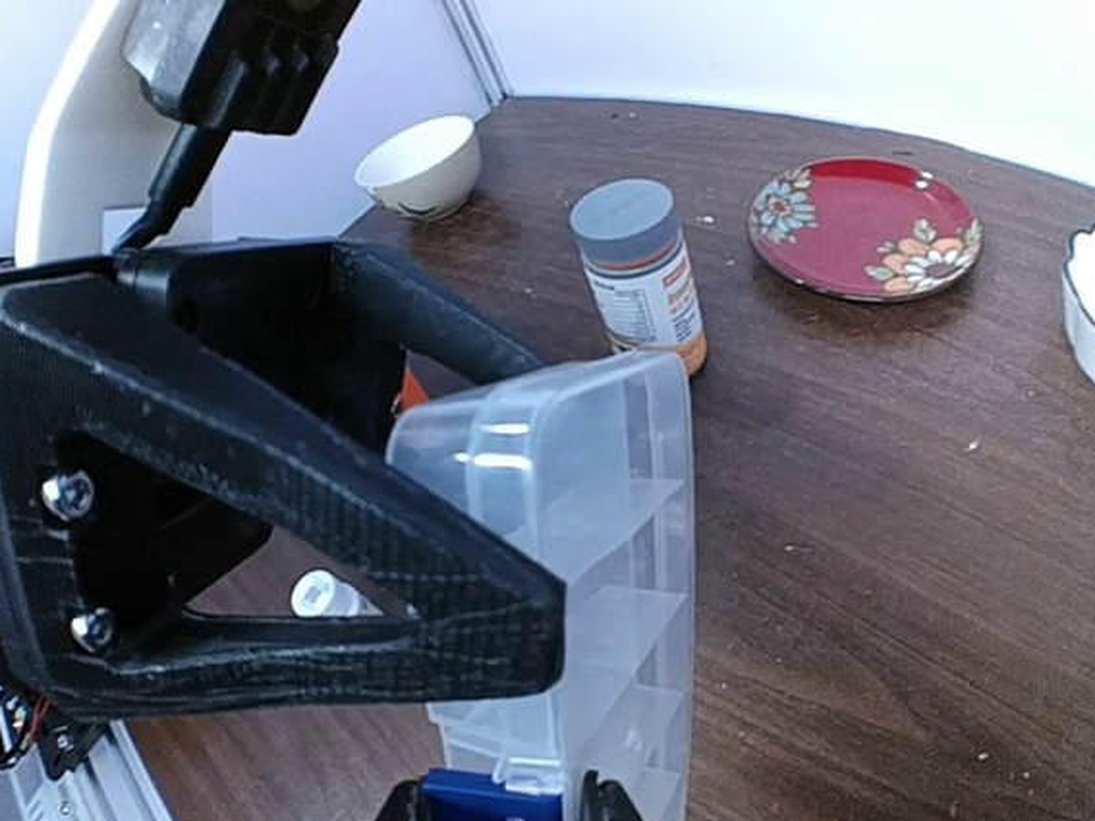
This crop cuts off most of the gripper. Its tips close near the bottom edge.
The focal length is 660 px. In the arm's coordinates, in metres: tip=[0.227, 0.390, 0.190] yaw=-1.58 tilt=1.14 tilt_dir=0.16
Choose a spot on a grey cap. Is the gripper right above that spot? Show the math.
Grey cap: pixel (626, 221)
Going straight down, the gripper lands at: (510, 809)
Error right in the image ≈ 0.039 m
Error up in the image ≈ 0.251 m
Image right, in the arm's axes = (cos(yaw), sin(yaw)) = (cos(-1.58), sin(-1.58)) = (-0.009, -1.000)
Image up, in the arm's axes = (-sin(yaw), cos(yaw)) = (1.000, -0.009)
Move = error right × image right + error up × image up = 0.039 × (-0.009, -1.000) + 0.251 × (1.000, -0.009) = (0.251, -0.041) m
Goal = tip + move = (0.227, 0.390) + (0.251, -0.041) = (0.478, 0.349) m
Length of the move = √(0.251² + (-0.041)²) = 0.254 m
Lined up (within 0.02 m)? 0.254 ≥ 0.02, so no
